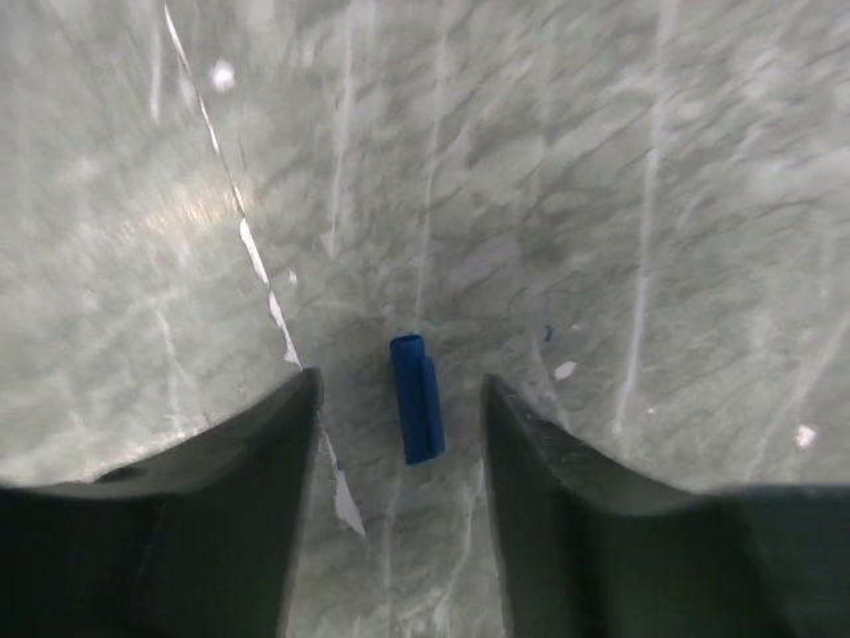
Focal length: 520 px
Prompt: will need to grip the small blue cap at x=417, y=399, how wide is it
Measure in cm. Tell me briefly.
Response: 1.3 cm or so.

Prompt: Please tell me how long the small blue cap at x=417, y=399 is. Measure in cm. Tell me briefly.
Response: Estimated 4.2 cm.

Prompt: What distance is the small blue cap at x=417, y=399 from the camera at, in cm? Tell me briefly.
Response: Roughly 16.5 cm from the viewpoint.

